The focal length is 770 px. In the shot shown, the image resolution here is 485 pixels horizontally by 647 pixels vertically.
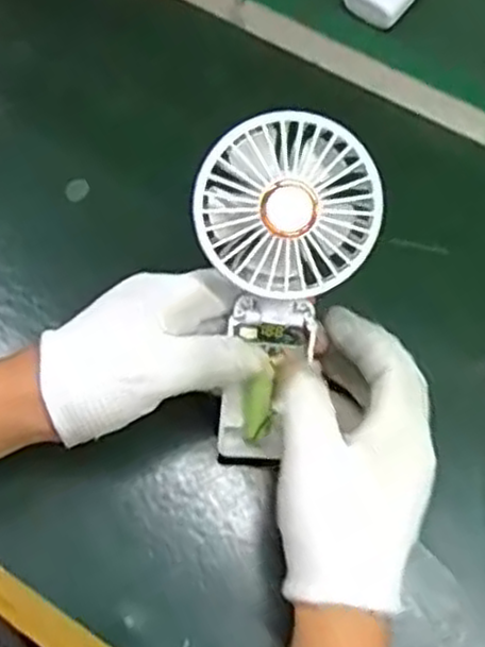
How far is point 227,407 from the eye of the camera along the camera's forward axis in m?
0.42

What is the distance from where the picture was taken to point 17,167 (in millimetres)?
502

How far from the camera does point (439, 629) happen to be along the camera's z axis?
16.49 inches

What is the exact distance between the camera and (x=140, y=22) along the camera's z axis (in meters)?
0.54

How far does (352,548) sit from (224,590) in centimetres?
9.3

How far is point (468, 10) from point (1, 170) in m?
0.39

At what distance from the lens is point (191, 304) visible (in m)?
0.39

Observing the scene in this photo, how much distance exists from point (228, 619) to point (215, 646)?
14mm

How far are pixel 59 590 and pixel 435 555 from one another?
0.668 ft

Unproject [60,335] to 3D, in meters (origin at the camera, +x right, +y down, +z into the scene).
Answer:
(-0.092, 0.005, 0.384)

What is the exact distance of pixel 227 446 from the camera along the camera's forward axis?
1.423 feet

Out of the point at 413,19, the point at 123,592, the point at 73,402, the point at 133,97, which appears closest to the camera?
the point at 73,402

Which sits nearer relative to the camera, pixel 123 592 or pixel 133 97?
pixel 123 592

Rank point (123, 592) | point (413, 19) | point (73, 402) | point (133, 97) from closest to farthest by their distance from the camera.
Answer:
point (73, 402), point (123, 592), point (133, 97), point (413, 19)

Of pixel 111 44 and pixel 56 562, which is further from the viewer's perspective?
pixel 111 44

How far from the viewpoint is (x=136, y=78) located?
0.52 metres

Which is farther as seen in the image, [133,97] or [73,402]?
[133,97]

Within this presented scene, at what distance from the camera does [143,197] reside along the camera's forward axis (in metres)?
0.50

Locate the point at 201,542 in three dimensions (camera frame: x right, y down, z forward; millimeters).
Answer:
(-23, 117, 428)

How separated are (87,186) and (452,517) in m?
0.30

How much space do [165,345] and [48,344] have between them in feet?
0.19

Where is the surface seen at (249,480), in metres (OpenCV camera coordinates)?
(0.003, 0.085, 0.433)

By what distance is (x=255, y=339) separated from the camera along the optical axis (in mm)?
398
